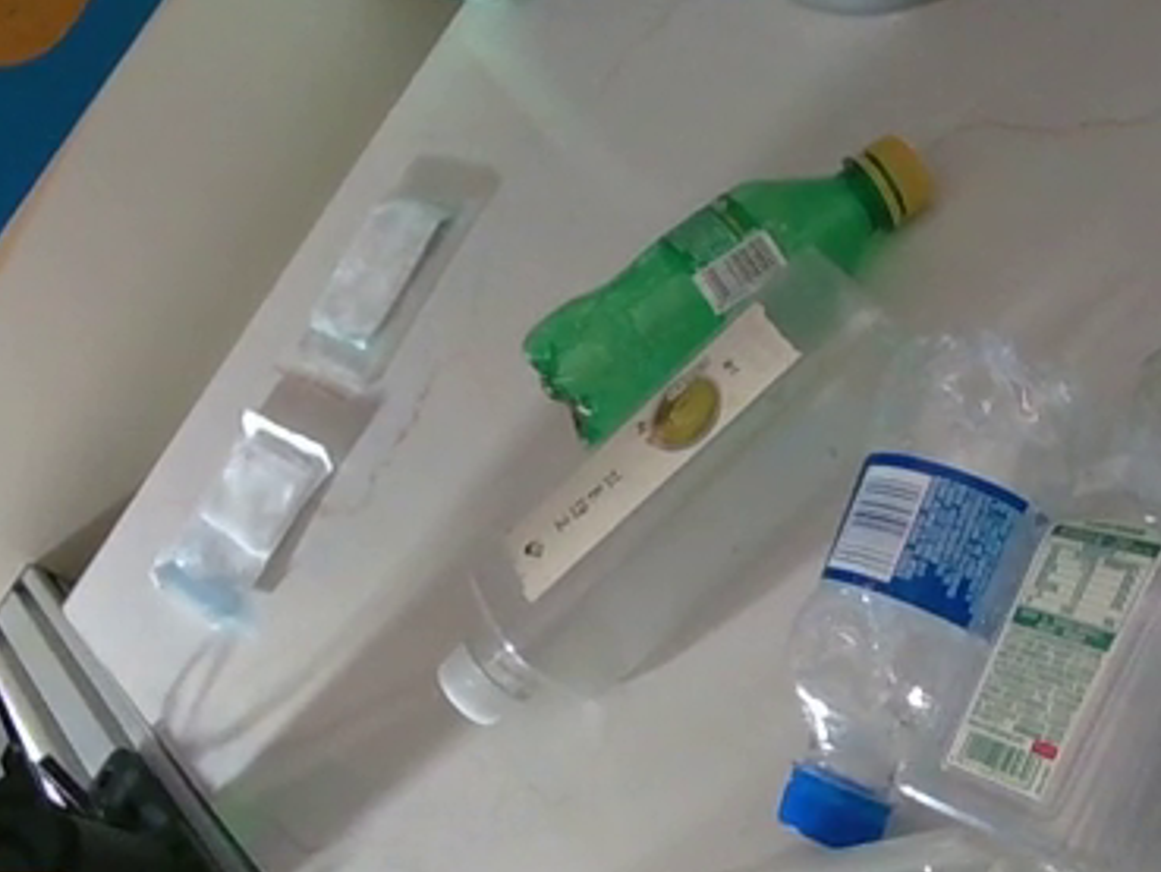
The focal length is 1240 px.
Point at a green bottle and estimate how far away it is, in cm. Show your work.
Location: (608, 344)
Edges: (549, 393), (910, 152)
Apparent size = √((910 − 549)² + (393 − 152)²) = 434 px
Actual size ≈ 16.1 cm
Distance = focal length × actual size / apparent size = 1240 × 16.1 / 434 = 46.0 cm
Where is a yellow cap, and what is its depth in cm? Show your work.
Location: (904, 184)
Edges: (877, 144), (922, 212)
Apparent size = √((922 − 877)² + (212 − 144)²) = 82 px
Actual size ≈ 3.0 cm
Distance = focal length × actual size / apparent size = 1240 × 3.0 / 82 = 45.4 cm
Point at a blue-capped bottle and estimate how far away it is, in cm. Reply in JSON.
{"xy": [961, 486], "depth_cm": 34.8}
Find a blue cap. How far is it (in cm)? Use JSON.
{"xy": [825, 807], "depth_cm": 35.1}
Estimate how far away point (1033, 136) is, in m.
0.456
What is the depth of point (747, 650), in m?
0.431
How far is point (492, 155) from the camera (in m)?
0.669
